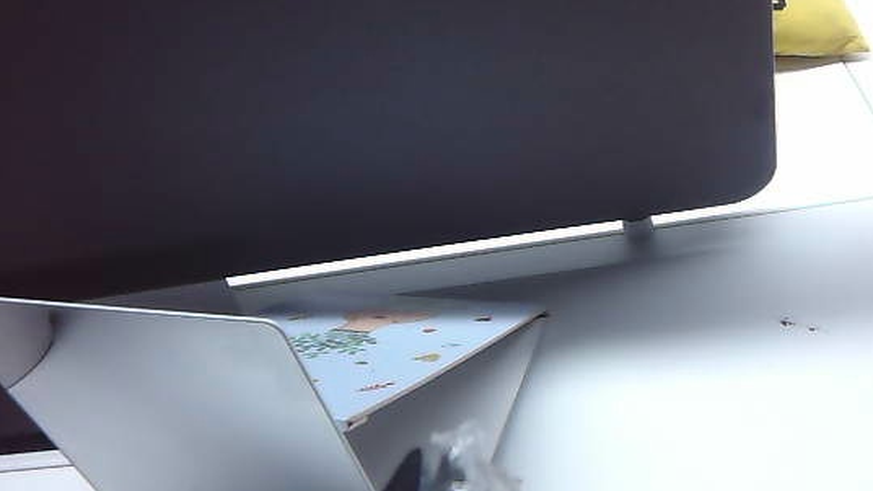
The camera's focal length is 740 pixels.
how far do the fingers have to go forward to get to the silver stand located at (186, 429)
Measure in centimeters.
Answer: ~16.2 centimeters
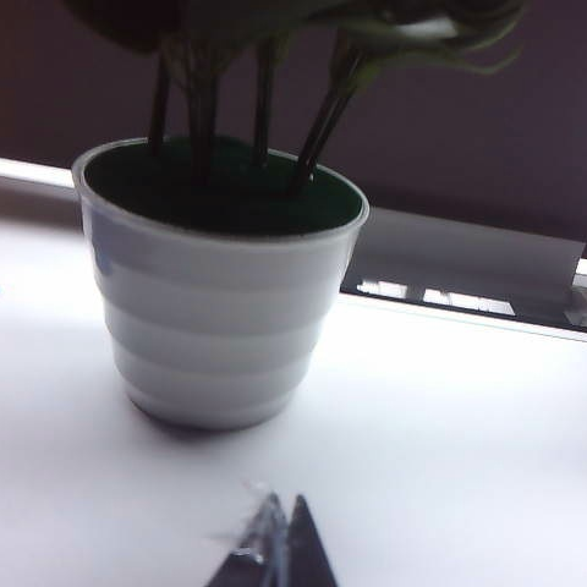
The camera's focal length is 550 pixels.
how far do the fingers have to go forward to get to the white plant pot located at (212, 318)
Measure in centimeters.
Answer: ~17.5 centimeters
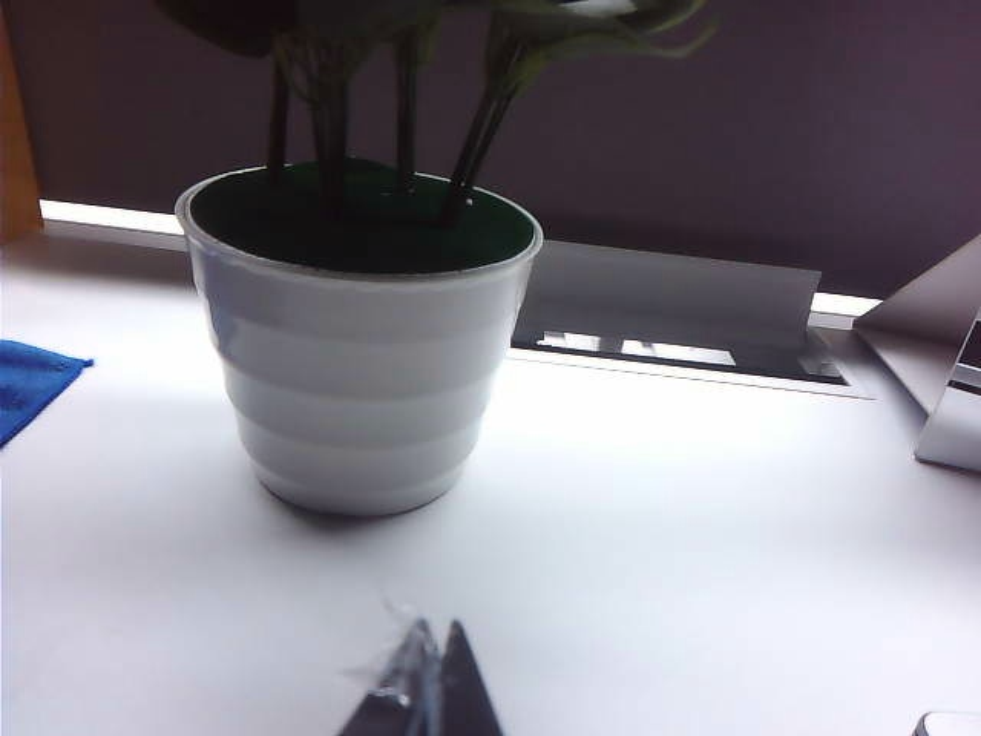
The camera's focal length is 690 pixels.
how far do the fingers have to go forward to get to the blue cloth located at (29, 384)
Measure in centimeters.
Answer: ~28.4 centimeters
